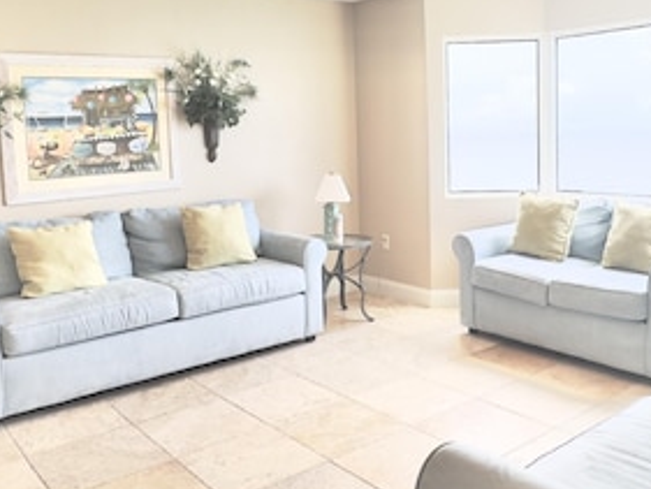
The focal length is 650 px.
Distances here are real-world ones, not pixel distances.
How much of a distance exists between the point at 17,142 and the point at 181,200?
3.80 feet

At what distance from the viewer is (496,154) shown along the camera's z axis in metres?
5.19

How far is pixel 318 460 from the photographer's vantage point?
296cm

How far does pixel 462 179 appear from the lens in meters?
5.24

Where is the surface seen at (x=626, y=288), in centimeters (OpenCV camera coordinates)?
(170, 24, 356)

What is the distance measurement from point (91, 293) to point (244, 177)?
1.68 metres

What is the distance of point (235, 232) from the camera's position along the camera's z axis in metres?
4.51

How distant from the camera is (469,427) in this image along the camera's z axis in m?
3.20

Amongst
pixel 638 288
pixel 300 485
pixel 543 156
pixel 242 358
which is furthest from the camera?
pixel 543 156

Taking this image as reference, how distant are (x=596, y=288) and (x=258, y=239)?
2.34 meters

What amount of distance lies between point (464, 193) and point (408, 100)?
0.88 m

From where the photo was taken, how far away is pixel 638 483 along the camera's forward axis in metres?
1.73

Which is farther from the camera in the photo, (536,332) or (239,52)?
(239,52)

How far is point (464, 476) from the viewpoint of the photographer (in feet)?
4.64

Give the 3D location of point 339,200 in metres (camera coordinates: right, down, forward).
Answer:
(0.12, -0.35, 4.92)

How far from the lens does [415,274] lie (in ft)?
17.7

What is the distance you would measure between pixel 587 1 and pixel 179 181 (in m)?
3.31

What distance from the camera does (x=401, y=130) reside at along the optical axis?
17.3 ft

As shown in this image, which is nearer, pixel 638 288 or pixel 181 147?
pixel 638 288

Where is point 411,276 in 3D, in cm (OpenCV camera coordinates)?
(74, 25, 544)

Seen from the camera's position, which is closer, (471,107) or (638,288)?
(638,288)

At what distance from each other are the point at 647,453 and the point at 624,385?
1.85m

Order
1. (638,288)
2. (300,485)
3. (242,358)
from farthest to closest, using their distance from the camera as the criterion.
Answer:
(242,358)
(638,288)
(300,485)
